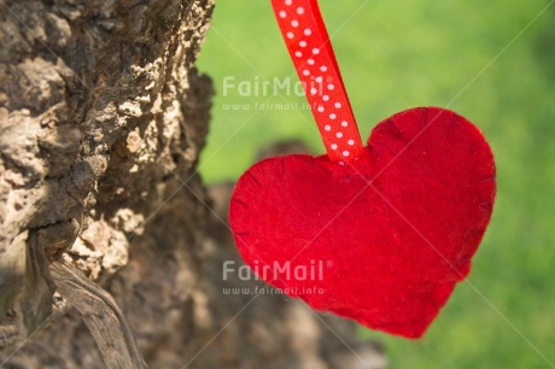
the spot at x=81, y=106 depth (from camera) ... 31.3 cm.
camera range to the red felt heart at x=372, y=221 ... 34.6 cm.
the spot at x=255, y=180 observed depth ... 34.0 cm.
the spot at x=453, y=168 camera distance ... 33.9 cm.
